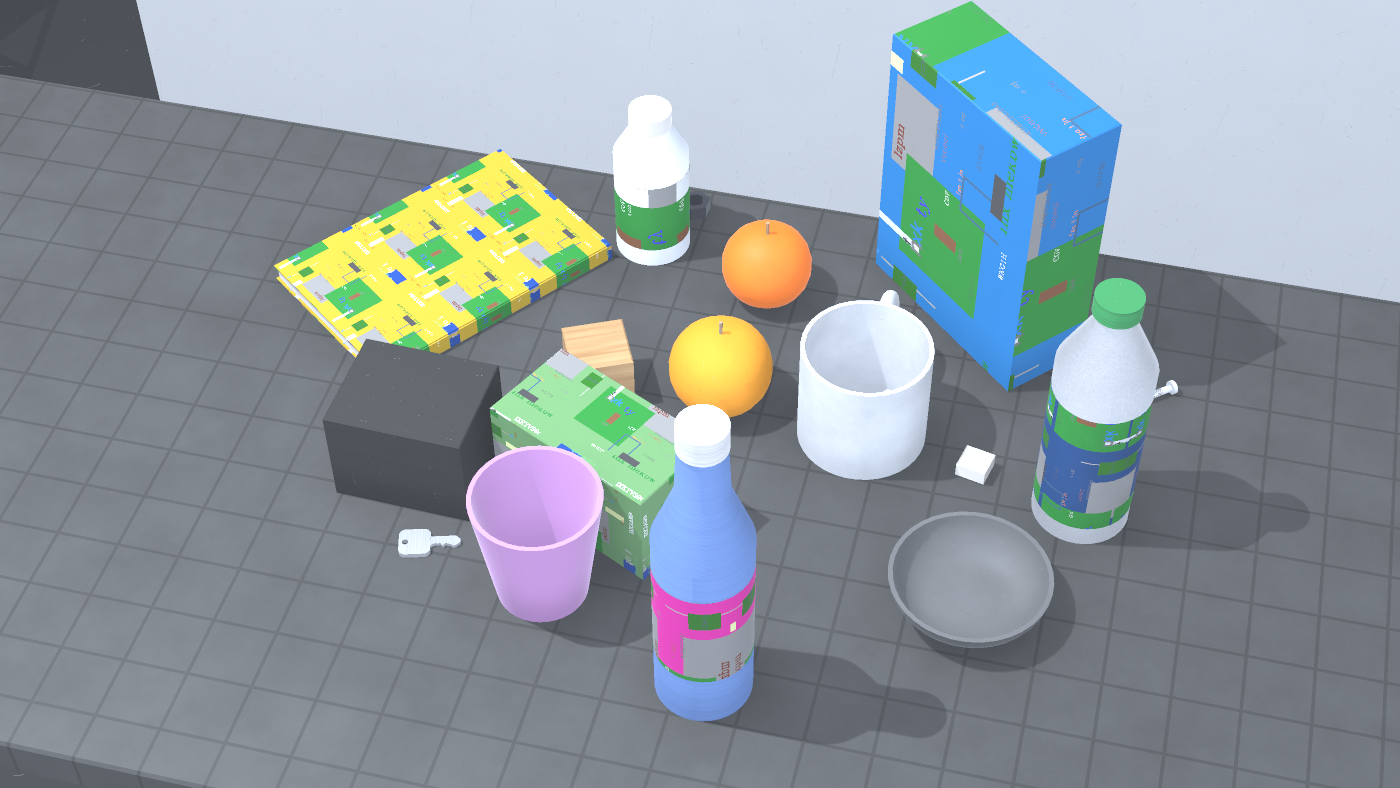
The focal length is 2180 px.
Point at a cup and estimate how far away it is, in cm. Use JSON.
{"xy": [537, 515], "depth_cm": 136.9}
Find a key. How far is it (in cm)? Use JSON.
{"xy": [422, 542], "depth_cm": 139.2}
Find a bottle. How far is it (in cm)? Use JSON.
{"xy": [651, 185], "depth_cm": 151.3}
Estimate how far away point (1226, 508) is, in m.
1.41
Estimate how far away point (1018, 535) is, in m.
1.37
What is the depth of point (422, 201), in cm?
159.8
